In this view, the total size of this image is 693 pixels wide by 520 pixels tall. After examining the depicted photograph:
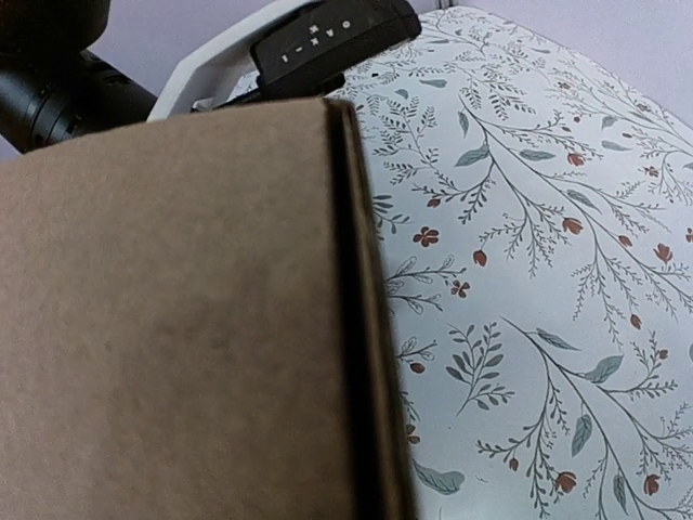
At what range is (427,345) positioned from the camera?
202mm

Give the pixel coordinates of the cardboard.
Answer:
(174,326)

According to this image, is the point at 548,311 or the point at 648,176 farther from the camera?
the point at 648,176

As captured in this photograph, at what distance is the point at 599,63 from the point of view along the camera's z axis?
1.097 feet

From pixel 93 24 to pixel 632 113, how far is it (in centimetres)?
42.6

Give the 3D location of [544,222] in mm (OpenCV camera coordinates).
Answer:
(135, -24, 230)

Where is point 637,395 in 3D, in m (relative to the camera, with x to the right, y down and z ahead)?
(0.161, 0.077, 0.152)

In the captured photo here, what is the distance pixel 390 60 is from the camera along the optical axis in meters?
0.410

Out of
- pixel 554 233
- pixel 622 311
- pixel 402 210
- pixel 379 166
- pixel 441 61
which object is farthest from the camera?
pixel 441 61

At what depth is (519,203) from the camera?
9.63 inches

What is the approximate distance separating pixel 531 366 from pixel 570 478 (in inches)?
2.60

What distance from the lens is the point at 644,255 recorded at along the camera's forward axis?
197 mm

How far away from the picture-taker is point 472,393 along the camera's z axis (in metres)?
0.180

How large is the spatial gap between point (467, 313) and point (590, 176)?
16.0cm

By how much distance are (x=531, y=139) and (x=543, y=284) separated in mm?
145

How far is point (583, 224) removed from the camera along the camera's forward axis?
222 millimetres

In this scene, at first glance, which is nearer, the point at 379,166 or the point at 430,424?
the point at 430,424

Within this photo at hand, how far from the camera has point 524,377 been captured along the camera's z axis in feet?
0.583
